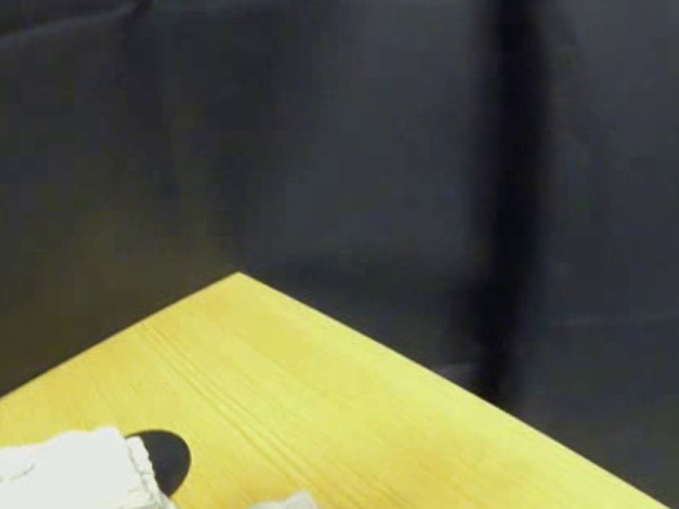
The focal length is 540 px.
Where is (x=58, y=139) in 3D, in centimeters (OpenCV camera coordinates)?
(-13.8, -7.6, 24.2)

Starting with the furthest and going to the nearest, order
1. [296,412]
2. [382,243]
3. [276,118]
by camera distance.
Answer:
[382,243], [276,118], [296,412]

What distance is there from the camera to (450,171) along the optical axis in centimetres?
45.1

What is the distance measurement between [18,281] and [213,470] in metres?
0.165

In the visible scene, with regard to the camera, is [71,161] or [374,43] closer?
[71,161]

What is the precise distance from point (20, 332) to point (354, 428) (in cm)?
20.9

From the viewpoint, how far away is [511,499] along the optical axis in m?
0.180

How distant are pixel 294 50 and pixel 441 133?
6.38 inches

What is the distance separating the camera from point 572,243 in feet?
1.367

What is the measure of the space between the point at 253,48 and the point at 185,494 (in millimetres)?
278

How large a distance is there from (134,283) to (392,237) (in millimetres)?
212

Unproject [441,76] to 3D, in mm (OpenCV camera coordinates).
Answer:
(85, -168, 405)

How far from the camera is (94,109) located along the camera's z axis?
24.9cm

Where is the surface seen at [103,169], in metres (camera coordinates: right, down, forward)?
(-0.124, -0.059, 0.267)

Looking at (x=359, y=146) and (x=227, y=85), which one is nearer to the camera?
(x=227, y=85)

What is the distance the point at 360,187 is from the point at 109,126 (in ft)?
0.659

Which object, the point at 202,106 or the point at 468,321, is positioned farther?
the point at 468,321

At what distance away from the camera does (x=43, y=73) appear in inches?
8.69

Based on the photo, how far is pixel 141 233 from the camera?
1.005 ft

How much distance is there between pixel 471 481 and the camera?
0.635 ft

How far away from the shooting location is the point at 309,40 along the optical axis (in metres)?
0.317

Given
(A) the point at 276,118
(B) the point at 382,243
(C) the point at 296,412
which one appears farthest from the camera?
(B) the point at 382,243

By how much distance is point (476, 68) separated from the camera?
42.5 cm
